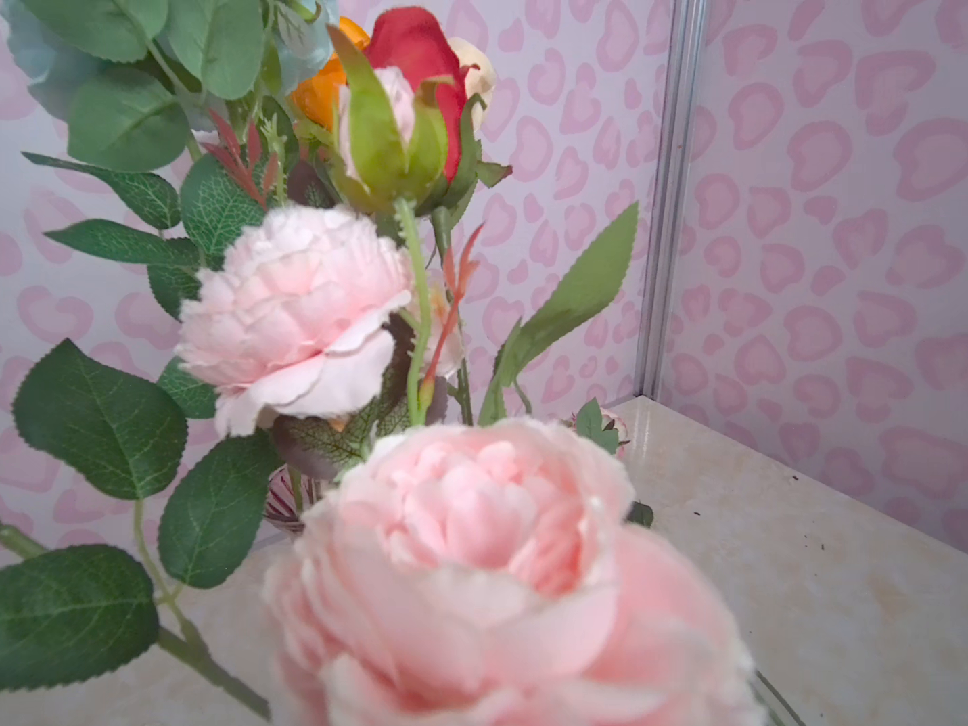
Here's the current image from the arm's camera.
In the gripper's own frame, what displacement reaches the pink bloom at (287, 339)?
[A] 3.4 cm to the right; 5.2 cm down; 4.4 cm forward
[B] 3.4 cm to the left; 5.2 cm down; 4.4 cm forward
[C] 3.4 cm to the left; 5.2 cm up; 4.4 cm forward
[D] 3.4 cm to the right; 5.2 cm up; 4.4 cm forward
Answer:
[C]
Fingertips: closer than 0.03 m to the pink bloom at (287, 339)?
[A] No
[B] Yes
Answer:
[A]
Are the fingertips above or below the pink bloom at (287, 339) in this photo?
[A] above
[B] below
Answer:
[B]
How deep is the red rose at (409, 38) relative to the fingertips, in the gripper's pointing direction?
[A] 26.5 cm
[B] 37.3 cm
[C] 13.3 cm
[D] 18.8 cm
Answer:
[C]
